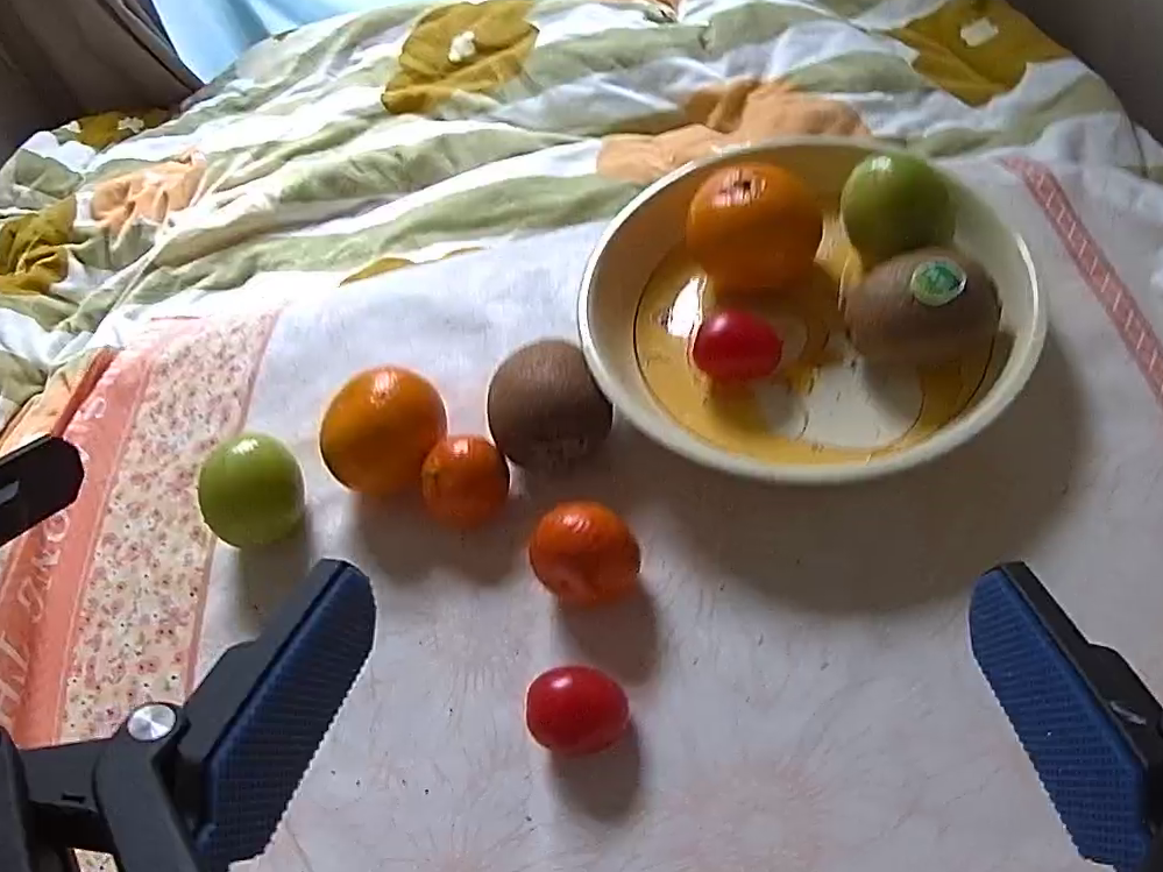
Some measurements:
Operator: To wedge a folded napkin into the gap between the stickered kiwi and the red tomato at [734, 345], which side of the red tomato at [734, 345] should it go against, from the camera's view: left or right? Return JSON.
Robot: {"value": "right"}
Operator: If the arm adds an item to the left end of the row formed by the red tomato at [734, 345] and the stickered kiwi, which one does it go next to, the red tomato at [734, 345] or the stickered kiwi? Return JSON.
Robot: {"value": "the red tomato"}
